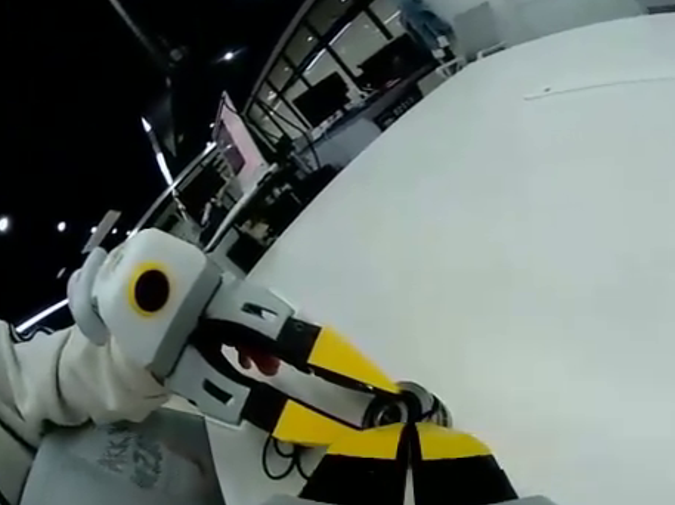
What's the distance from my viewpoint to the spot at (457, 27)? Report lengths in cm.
176.8 centimeters
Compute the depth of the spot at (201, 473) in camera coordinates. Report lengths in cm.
24.5 centimeters
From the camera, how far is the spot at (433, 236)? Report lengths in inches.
9.8 inches
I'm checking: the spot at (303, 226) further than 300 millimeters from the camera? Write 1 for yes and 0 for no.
1
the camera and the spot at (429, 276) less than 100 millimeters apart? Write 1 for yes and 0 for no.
0
